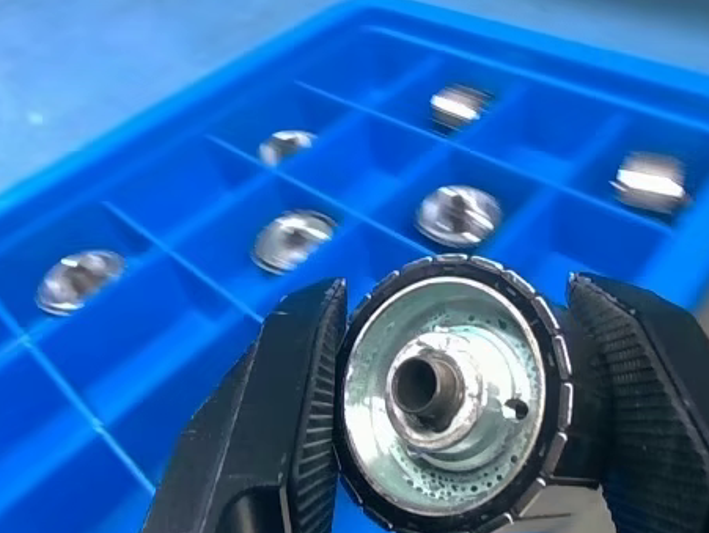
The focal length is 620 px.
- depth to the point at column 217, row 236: 0.264 m
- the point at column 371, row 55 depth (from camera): 0.345 m
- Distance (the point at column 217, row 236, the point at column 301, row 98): 0.099 m
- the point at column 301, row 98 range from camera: 0.322 m
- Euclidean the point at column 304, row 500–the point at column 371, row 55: 0.316 m
